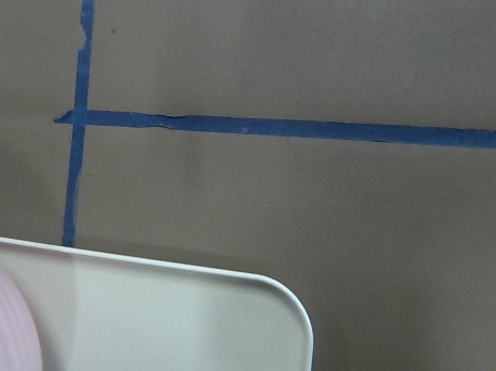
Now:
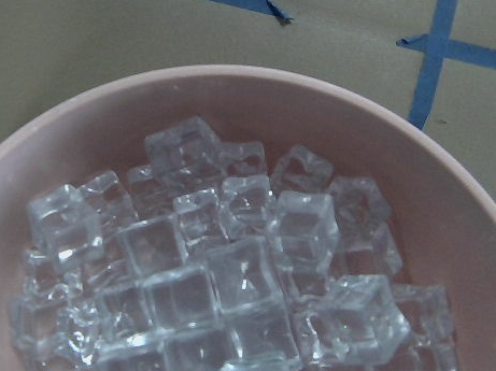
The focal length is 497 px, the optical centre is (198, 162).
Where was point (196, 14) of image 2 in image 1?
out of view
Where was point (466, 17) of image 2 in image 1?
[96, 90]
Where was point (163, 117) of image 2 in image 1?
out of view
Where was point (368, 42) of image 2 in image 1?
[34, 124]
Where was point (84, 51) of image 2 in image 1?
out of view
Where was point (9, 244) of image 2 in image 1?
out of view
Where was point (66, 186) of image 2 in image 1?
out of view
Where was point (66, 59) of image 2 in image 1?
out of view
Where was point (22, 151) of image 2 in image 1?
out of view
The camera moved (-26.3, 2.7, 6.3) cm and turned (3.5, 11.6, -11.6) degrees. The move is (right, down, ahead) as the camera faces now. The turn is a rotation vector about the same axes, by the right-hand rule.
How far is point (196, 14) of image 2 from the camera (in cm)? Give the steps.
Match in image 1: out of view, so can't triangulate
Depth by eye: about 26.2 cm
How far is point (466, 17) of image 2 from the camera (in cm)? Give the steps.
Match in image 1: (96, 90)
Lens distortion: small
Without the rotation = (96, 90) rotated by (-3.5, -11.6, 11.6) degrees = (2, 87)
Parallax in x = 2 - 466 = -464 px
Pixels from centre = 2 - 198 = -196 px
Depth = (focal length * move right - pixels from centre * move ahead) / parallax = (497 * (-26.3) - (-196) * 6.3) / (-464) = (-13071.1 - (-1234.8)) / (-464) = -11836.3 / (-464) = 25.5 cm
